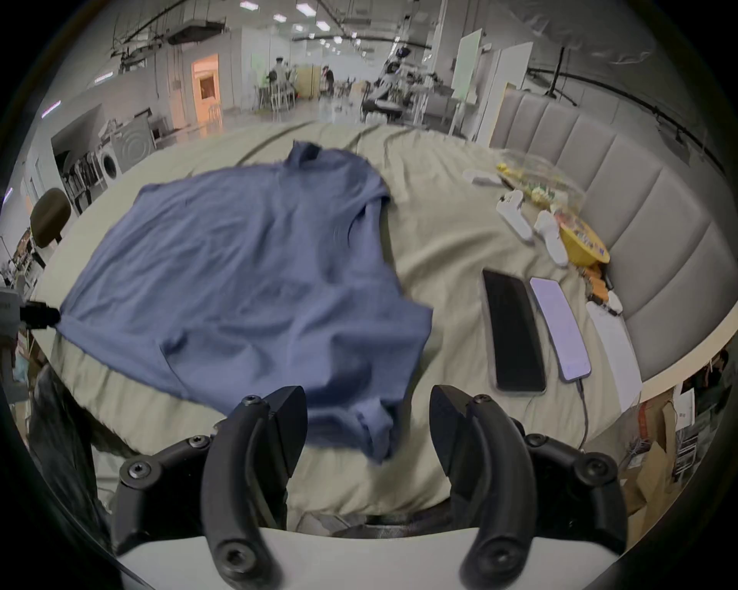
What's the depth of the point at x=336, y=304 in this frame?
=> 20.7 cm
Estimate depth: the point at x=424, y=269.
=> 26.1 cm
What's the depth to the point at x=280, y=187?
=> 34.7 cm
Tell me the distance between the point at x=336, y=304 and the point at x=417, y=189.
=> 30.8 cm
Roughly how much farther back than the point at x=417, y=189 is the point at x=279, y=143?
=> 12.7 cm
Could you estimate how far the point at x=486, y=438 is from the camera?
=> 5.6 cm
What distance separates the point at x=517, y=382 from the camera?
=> 17.9 cm
